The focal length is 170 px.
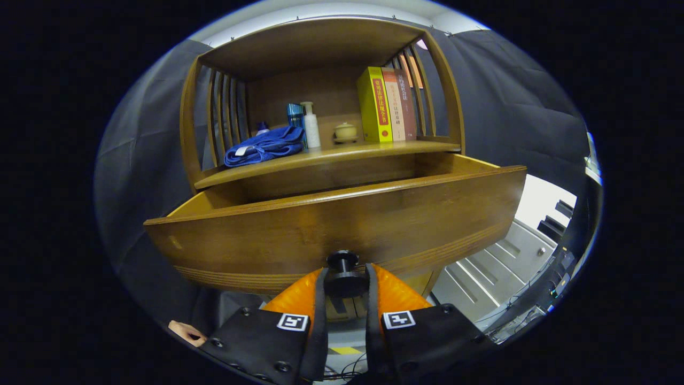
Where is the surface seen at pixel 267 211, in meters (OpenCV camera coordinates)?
(-0.062, 0.011, 0.127)

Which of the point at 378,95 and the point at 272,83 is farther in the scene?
the point at 272,83

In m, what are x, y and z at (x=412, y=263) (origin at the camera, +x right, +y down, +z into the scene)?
(0.068, 0.075, 0.161)

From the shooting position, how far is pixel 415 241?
152 mm

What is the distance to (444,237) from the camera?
0.513 ft

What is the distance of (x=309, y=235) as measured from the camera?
137 millimetres

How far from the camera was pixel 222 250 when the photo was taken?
0.14 metres

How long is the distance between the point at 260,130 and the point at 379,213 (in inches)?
22.42

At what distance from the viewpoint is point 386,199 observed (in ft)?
0.44

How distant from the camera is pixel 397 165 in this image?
1.446ft

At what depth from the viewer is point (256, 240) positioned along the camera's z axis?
13.4 cm

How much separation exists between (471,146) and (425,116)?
1.864 feet

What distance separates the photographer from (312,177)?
0.43 metres

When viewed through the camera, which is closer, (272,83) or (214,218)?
(214,218)

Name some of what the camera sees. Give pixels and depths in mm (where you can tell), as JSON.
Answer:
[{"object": "folded blue cloth", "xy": [264, 145], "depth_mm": 336}, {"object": "countertop", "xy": [374, 151], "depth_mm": 273}, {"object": "dark round knob", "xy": [343, 272]}, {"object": "small lidded jar", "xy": [345, 132], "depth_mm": 502}, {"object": "white pump bottle", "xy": [311, 125], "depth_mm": 511}]

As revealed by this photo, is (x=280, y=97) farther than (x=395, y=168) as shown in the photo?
Yes

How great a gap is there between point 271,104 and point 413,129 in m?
0.52

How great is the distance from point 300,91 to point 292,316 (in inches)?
28.26
